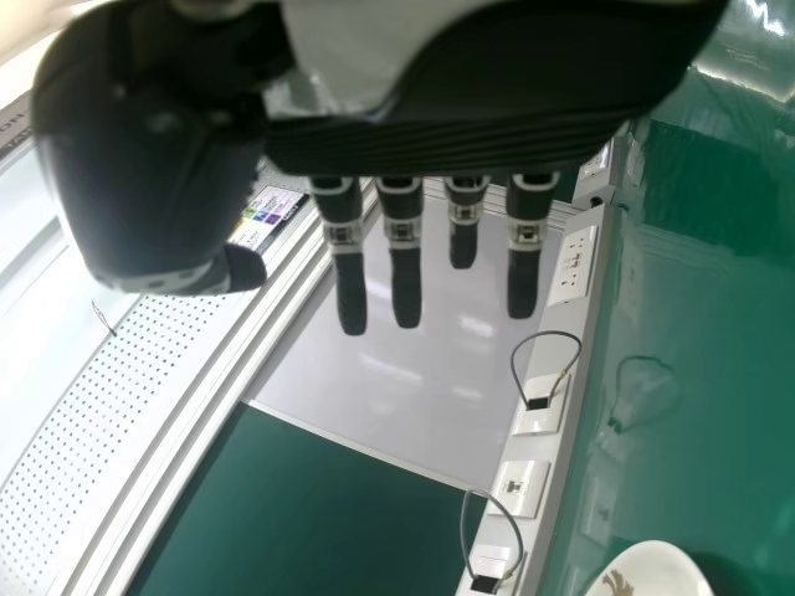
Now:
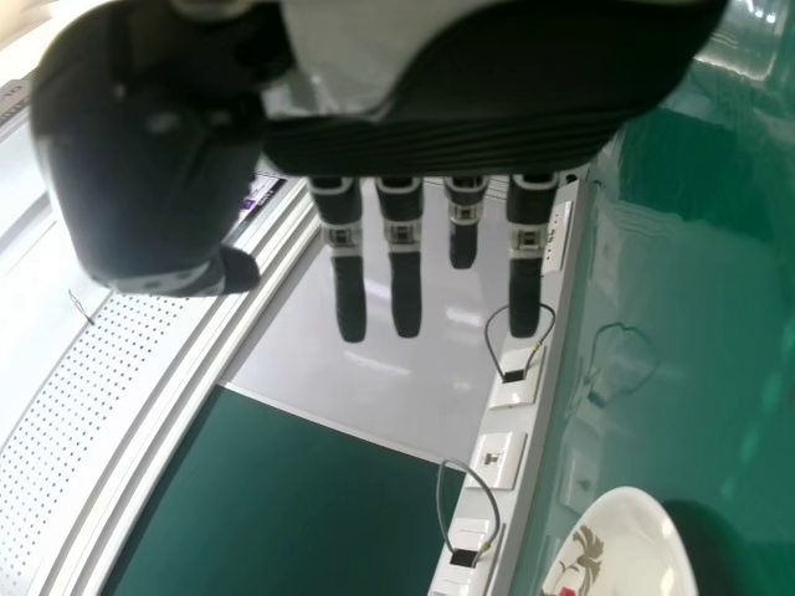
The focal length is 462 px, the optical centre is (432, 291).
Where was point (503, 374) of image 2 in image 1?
[527, 401]
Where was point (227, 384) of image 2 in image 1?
[251, 401]
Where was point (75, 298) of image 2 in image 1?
[98, 310]
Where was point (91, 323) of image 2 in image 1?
[113, 334]
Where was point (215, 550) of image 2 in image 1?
[235, 567]
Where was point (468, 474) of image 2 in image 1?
[490, 501]
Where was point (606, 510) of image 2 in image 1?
[639, 561]
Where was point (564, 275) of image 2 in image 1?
[589, 301]
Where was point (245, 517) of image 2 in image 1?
[266, 535]
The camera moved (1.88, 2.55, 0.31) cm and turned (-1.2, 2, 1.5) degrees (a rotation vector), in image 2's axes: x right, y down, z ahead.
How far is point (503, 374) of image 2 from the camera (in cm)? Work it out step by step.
In image 1: (527, 401)
Lens distortion: small
With the camera's turn undone = (527, 401) rotated by (1.2, -2, -1.5) degrees = (513, 388)
Shift in y = 388 - 374 = 14 px
Pixels from centre = 388 - 291 = 97 px
Depth = (focal length * move down - pixels from centre * move ahead) / shift = (462 * 2.55 - 97 * 0.31) / 14 = (1178.1 - 30.07) / 14 = 1148.03 / 14 = 82.0 cm
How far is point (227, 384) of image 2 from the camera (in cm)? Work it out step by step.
In image 1: (251, 401)
Lens distortion: too large to triangulate
Depth by eye: about 81.5 cm
